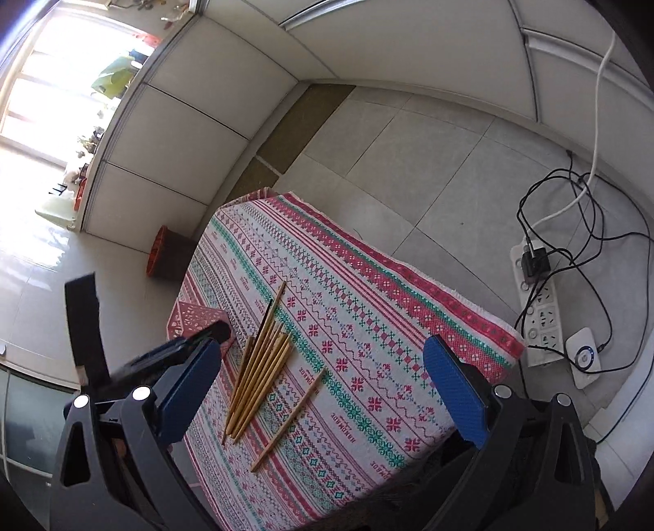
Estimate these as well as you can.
From the lens, the point at (435, 344) is about 10.2 cm away.
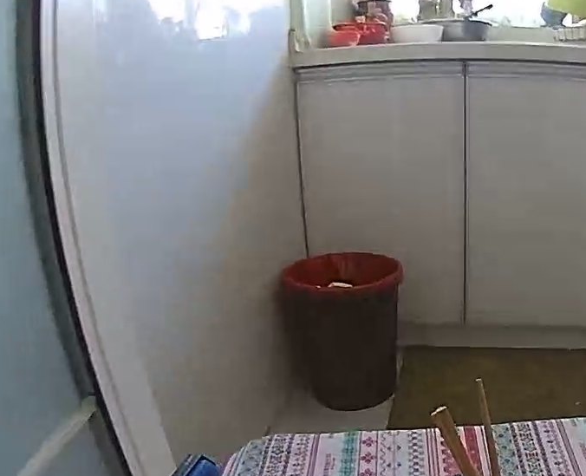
From the lens, the point at (576, 59) is about 102.3 cm away.
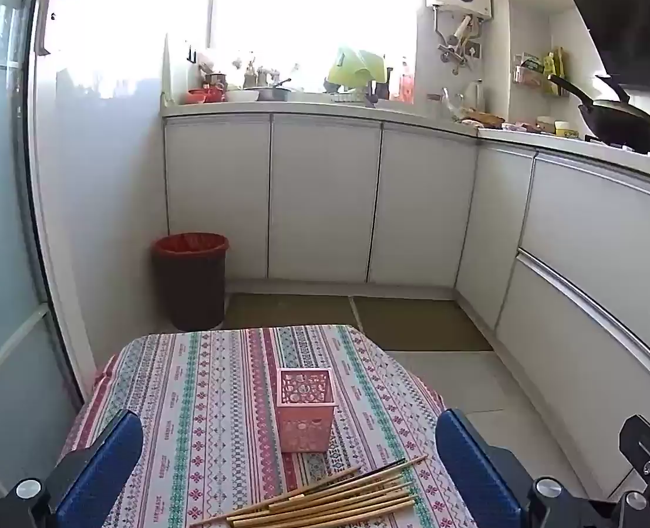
From the lens, the point at (127, 61) is about 81.2 cm away.
